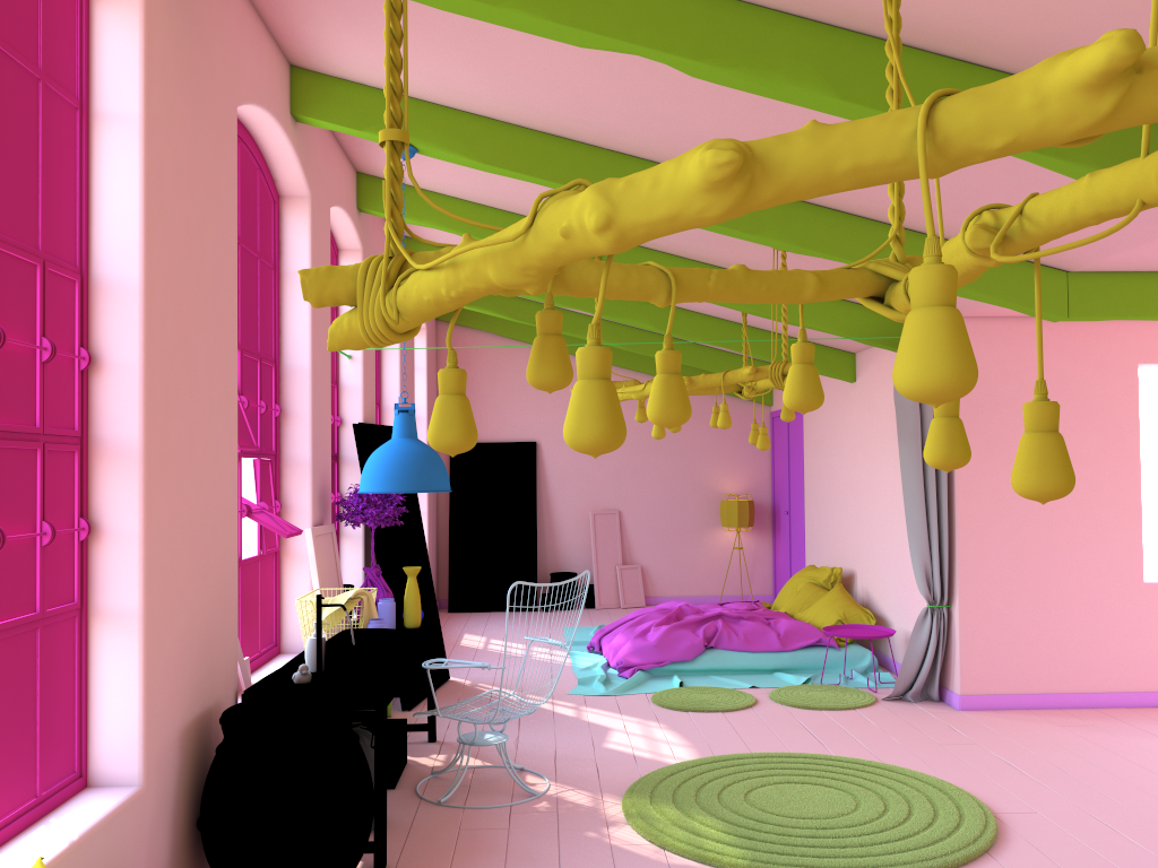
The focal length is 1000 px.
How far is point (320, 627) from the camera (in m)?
4.949
